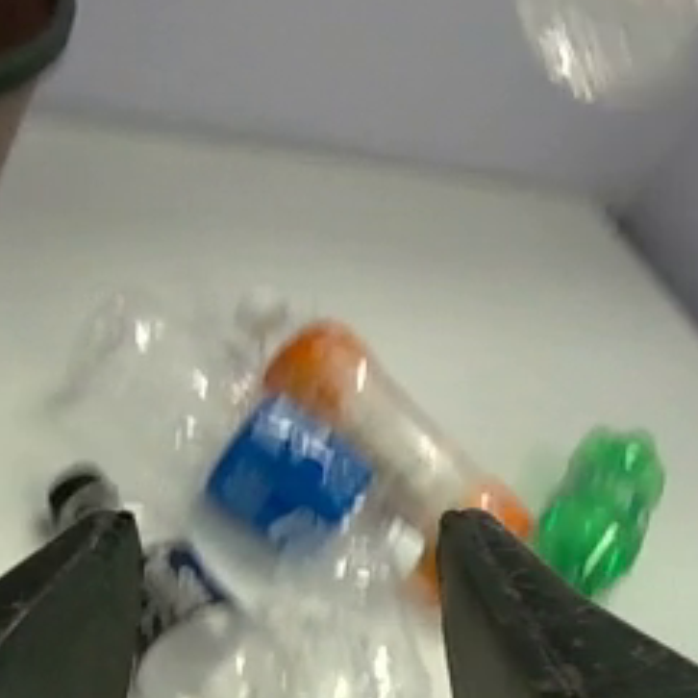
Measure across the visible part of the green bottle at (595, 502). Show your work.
True span ~ 5.6 cm
Edge pixels: (559, 484), (644, 528)
Span in the image = sqrt((644 - 559)**2 + (528 - 484)**2) = 96 px
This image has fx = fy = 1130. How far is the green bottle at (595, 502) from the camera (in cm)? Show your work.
Distance from the camera = focal length * true span / span in the image = 1130 * 5.6 / 96 = 65.9 cm
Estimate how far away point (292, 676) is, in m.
0.547
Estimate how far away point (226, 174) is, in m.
0.828
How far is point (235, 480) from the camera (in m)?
0.574
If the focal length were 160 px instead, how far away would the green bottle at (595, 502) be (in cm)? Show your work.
Distance from the camera = focal length * true span / span in the image = 160 * 5.6 / 96 = 9.3 cm
